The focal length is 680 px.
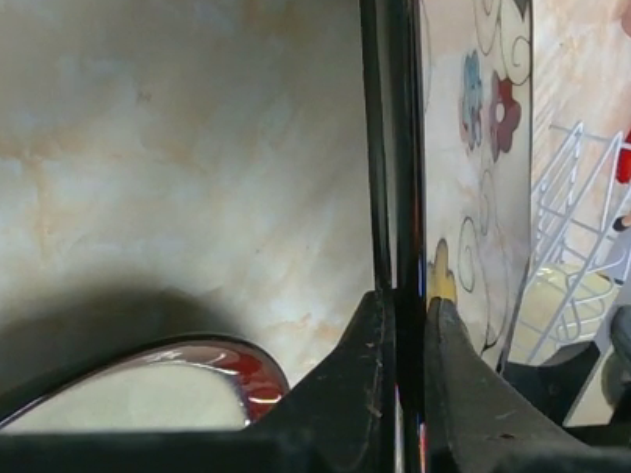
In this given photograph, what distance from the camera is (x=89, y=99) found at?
0.595 ft

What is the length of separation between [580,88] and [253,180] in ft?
1.18

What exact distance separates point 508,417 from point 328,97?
0.642ft

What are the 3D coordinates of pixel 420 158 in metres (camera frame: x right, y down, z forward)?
(0.021, -0.015, 0.129)

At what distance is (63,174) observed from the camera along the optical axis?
185 millimetres

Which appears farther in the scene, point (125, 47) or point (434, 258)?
point (125, 47)

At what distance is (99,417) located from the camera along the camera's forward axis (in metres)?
0.22

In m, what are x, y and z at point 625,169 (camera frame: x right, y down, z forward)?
(0.361, -0.078, 0.743)

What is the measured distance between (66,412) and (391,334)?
13.2 cm

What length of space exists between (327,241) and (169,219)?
9.6 centimetres

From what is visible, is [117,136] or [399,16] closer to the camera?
[399,16]

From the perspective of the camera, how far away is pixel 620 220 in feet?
2.83

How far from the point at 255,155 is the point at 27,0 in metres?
0.10

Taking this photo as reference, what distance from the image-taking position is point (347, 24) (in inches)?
9.77

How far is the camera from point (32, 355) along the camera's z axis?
202 mm

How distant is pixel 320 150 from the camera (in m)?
0.27

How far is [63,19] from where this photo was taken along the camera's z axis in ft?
0.55

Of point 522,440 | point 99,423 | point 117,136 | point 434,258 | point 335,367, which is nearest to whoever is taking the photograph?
point 522,440

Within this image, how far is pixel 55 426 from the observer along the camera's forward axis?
0.21 m

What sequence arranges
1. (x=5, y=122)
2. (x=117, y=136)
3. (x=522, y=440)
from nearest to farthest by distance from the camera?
(x=522, y=440) < (x=5, y=122) < (x=117, y=136)

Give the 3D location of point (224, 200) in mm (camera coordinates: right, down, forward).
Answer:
(-30, -12, 239)

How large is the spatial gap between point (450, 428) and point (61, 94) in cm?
13.8

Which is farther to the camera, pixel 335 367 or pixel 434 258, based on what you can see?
pixel 434 258
